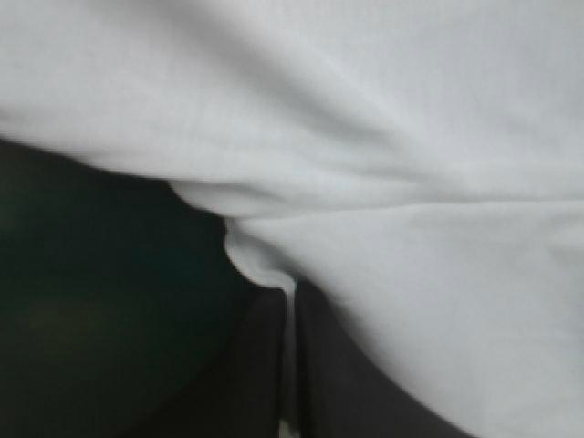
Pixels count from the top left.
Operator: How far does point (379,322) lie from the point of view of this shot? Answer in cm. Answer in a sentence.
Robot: Looking through the camera, point (379,322) is about 11.5 centimetres away.
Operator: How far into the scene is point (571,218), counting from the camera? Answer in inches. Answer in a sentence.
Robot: From the viewpoint of this photo, point (571,218) is 4.9 inches away.
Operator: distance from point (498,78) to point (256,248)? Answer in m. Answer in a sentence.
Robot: The segment joining point (498,78) and point (256,248) has a length of 0.073 metres.
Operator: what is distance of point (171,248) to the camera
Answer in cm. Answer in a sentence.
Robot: The estimated depth of point (171,248) from the camera is 10.7 centimetres.
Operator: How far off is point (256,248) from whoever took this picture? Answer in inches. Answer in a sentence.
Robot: Point (256,248) is at a depth of 4.2 inches.
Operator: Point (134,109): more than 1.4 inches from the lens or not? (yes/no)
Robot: Yes
